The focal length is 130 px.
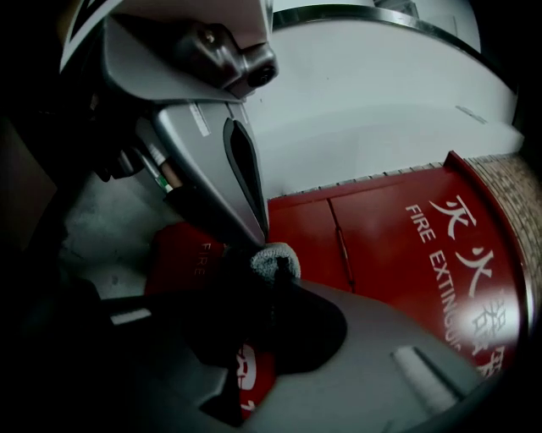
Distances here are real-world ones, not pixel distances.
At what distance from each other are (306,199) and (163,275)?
0.26m

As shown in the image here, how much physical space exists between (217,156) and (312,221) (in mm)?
109

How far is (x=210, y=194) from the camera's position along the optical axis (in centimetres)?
6.0

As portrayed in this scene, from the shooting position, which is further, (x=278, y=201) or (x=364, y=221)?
(x=278, y=201)

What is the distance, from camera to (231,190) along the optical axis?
2.93 inches

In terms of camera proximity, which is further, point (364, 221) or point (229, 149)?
point (364, 221)

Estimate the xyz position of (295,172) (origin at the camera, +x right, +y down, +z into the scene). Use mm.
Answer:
(81, -122, 379)

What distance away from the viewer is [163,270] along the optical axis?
0.577ft

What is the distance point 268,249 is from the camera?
0.08 m

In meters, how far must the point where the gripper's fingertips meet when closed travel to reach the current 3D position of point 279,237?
0.04

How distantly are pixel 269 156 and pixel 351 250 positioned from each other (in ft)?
1.04

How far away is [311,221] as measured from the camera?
13.4cm

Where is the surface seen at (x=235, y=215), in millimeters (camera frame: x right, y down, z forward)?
(-21, 2, 77)

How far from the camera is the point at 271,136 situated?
0.30 meters

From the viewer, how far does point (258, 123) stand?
286 millimetres

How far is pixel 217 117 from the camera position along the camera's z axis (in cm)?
6.4

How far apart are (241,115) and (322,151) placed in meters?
0.29

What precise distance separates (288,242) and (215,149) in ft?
0.35

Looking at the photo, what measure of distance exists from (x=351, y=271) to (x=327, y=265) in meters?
0.02

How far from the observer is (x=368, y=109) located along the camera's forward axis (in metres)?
0.23

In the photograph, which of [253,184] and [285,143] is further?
[285,143]

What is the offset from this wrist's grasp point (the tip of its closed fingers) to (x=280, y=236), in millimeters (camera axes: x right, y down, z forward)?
(19, -26, 31)

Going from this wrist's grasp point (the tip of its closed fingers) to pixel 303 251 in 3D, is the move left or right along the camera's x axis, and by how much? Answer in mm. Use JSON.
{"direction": "right", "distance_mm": 40}

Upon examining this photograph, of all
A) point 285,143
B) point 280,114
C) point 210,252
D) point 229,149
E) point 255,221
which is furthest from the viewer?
point 285,143

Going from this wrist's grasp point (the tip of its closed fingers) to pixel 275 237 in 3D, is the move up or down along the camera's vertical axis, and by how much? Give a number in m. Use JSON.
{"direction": "up", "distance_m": 0.025}

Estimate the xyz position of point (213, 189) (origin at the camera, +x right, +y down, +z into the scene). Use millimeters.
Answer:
(-28, -11, 60)

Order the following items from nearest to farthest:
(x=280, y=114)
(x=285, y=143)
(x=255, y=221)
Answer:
(x=255, y=221) < (x=280, y=114) < (x=285, y=143)
